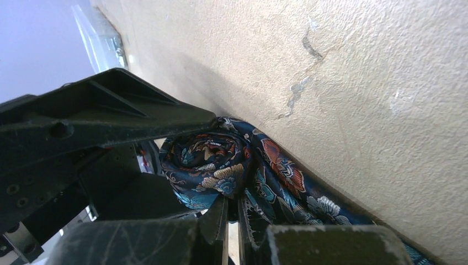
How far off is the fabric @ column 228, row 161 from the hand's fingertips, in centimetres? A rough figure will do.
3 cm.
